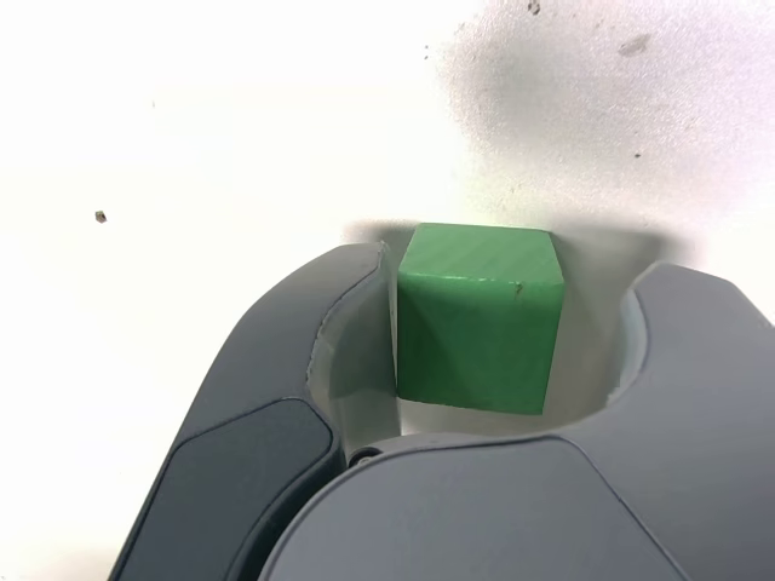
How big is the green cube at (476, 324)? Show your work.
Real size ≈ 5.3 cm
Endpoints: (468, 407), (487, 226)
Size in the image = √((487 − 468)² + (407 − 226)²) = 182 px
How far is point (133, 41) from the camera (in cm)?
14.5
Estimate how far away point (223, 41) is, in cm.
14.0
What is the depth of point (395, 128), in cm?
14.1
